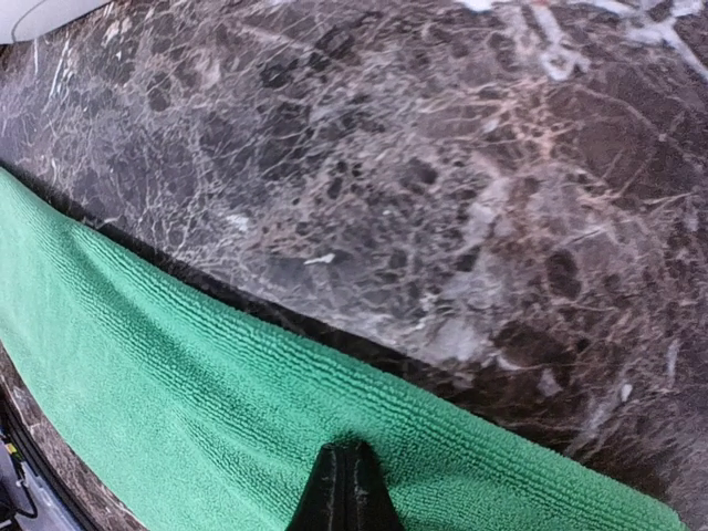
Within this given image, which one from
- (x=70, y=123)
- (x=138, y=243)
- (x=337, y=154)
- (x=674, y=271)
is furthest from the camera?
(x=70, y=123)

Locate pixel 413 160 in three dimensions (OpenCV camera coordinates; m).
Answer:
(0.016, -0.024, 0.085)

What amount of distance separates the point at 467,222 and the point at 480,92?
1.20 inches

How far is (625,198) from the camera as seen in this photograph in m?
0.06

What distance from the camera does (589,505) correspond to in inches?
2.64

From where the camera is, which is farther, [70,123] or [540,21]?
[70,123]

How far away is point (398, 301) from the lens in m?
0.09

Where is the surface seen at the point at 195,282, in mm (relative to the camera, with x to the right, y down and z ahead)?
(-49, 5, 118)

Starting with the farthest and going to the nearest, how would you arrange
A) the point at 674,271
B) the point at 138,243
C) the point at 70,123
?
the point at 70,123, the point at 138,243, the point at 674,271

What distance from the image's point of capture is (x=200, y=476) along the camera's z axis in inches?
4.96

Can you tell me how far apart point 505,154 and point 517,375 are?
0.05 meters

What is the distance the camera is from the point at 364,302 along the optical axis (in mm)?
93

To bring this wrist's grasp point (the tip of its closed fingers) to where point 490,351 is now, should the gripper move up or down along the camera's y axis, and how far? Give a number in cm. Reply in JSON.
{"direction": "up", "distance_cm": 3.3}

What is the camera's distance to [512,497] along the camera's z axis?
2.99 inches

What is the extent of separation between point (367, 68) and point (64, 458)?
0.32 metres

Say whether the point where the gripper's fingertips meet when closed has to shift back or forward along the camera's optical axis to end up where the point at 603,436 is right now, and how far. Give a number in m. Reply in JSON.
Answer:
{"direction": "back", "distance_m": 0.025}

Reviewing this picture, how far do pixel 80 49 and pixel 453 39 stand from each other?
0.20 meters

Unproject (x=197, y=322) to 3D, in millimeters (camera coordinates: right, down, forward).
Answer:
(-46, 18, 114)

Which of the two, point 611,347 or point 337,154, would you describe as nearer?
point 611,347

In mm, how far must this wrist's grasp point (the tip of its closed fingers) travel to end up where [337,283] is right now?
48

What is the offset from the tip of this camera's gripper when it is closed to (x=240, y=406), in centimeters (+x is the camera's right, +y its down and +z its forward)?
(-3.2, -0.8, 1.6)

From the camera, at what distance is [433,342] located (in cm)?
8.6

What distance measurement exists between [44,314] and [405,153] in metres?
0.22

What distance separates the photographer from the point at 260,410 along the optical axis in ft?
0.35

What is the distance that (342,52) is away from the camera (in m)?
0.09

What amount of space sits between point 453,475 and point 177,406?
0.10 meters

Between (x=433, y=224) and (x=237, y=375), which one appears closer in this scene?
(x=433, y=224)
